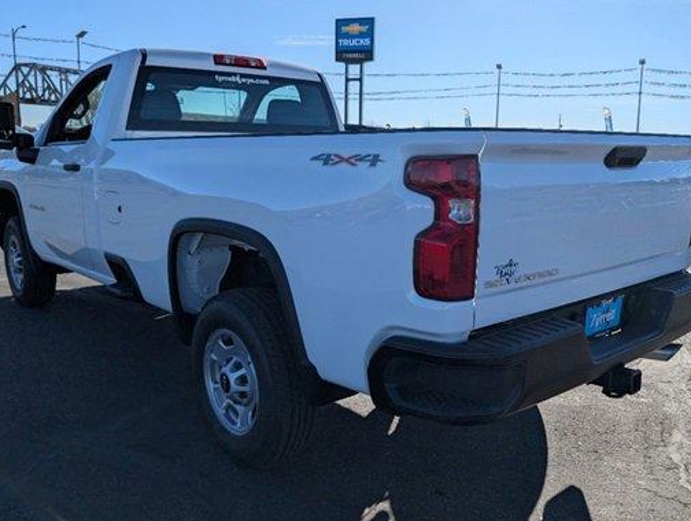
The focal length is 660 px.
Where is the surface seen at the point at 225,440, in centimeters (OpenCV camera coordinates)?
(-60, 90, 334)

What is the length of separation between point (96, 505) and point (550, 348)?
2.08m

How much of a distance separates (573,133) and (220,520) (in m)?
2.24

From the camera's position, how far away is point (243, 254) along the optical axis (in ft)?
12.0

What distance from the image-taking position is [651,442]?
3649 mm

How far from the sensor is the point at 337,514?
2.94 metres

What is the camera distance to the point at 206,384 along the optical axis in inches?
139

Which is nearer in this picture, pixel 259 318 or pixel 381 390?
pixel 381 390

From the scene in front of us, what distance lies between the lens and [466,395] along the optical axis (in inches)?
93.5

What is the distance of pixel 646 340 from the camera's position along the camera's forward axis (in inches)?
121

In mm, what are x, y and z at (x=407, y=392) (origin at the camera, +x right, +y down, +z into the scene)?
(236, 500, 2509)

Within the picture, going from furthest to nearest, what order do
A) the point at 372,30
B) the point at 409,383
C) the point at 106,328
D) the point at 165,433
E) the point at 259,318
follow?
the point at 372,30 > the point at 106,328 > the point at 165,433 > the point at 259,318 > the point at 409,383

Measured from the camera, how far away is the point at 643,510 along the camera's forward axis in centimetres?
297

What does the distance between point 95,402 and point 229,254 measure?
124 cm

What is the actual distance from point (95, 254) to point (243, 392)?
1.96 meters

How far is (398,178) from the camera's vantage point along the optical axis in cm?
236

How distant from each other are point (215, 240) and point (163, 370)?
1.39 metres

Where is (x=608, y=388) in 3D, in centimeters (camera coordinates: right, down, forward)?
(125, 61, 312)

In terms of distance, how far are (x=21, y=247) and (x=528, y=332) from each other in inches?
197

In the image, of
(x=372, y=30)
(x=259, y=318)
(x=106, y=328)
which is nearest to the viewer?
(x=259, y=318)

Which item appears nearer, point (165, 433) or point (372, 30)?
point (165, 433)

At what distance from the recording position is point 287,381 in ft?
9.77

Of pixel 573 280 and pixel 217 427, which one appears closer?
pixel 573 280
